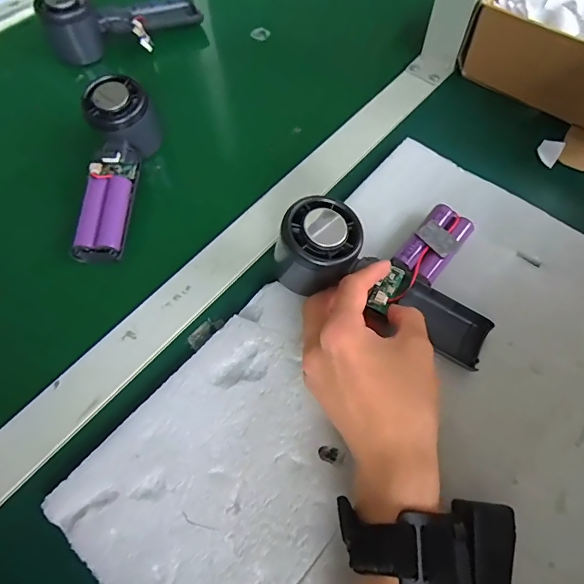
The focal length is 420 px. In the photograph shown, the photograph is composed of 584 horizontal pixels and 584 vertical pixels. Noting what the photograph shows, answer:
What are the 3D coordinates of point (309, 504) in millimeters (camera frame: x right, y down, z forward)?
(11, 130, 258)

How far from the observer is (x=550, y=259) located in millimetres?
331

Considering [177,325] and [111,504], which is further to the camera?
[177,325]

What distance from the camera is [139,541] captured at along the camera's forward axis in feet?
0.820

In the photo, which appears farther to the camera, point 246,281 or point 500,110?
point 500,110

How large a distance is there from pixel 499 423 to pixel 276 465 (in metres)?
0.150

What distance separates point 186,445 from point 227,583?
0.262 ft

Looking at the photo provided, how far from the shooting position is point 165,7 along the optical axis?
49.6 centimetres

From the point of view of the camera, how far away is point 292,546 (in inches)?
9.67

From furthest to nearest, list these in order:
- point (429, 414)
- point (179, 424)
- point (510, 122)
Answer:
1. point (510, 122)
2. point (179, 424)
3. point (429, 414)

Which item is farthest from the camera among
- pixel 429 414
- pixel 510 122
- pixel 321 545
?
pixel 510 122

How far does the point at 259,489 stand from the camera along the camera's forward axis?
0.262m

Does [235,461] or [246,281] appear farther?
[246,281]

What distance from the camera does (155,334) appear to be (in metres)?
0.321

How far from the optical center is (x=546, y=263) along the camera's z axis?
330mm

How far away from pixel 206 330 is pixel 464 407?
0.629 feet

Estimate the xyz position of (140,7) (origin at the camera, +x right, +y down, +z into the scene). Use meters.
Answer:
(-0.171, -0.321, 0.486)

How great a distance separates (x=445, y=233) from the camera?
0.322 meters

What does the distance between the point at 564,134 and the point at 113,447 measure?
0.467m

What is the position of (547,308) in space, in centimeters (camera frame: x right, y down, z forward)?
(19.2, 1.2, 31.3)

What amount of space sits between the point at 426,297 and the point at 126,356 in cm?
22.3

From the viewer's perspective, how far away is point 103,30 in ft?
1.518

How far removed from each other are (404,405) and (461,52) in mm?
384
